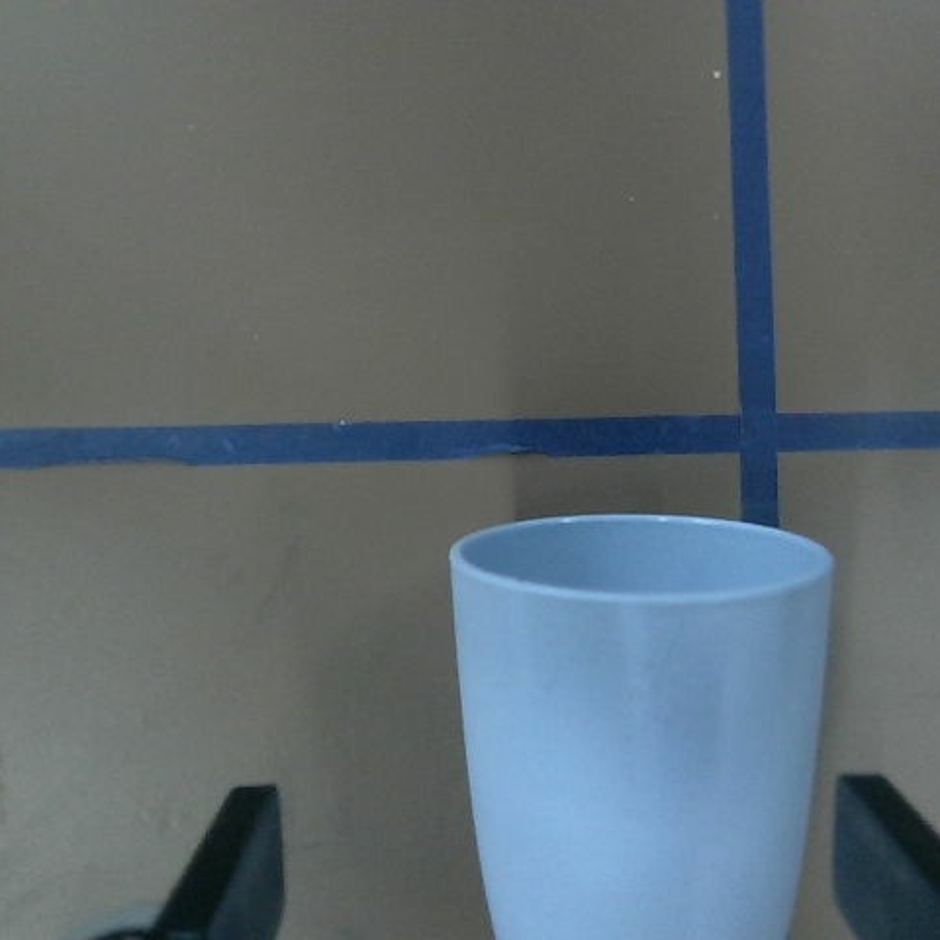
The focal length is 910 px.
Prompt: What's the planar correction from the current tool axis to the cup?
(1) right 1.6 cm, then down 2.5 cm
(2) right 1.6 cm, then up 2.5 cm
Response: (2) right 1.6 cm, then up 2.5 cm

